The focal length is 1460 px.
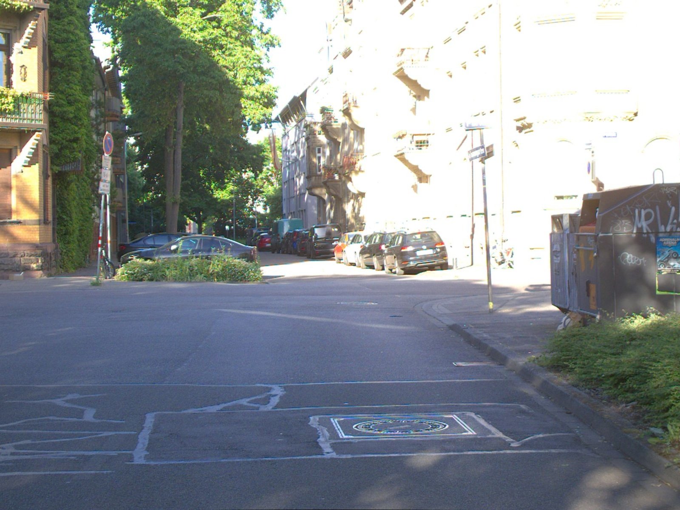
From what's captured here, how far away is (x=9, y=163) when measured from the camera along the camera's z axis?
41.6 metres

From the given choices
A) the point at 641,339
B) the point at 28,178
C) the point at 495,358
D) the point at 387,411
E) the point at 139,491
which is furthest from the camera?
the point at 28,178

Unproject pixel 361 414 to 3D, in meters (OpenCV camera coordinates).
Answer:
(0.18, 1.29, 11.82)

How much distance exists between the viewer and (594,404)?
457 inches

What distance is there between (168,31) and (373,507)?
5526 cm

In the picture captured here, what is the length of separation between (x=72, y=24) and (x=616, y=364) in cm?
3711

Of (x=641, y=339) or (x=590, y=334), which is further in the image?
(x=590, y=334)

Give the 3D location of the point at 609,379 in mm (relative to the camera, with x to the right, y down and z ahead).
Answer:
(2285, 1049, 12397)

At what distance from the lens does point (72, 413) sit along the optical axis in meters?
12.2

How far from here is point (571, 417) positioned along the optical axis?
11610 millimetres

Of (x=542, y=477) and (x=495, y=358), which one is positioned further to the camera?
(x=495, y=358)

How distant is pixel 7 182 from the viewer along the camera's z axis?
1632 inches

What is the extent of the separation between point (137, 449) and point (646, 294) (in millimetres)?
7322

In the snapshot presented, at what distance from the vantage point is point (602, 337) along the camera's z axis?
1393 centimetres

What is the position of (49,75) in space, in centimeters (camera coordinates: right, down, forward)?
(-847, -521, 4244)

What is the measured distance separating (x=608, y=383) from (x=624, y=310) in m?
3.29

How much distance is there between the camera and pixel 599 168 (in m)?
40.4

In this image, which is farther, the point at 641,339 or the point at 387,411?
the point at 641,339

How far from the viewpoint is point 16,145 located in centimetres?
4171

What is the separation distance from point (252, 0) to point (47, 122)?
22.1 metres

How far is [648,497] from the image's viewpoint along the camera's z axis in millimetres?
8440

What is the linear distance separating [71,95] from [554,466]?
38.8 metres

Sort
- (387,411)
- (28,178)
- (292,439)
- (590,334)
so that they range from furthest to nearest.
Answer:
(28,178), (590,334), (387,411), (292,439)
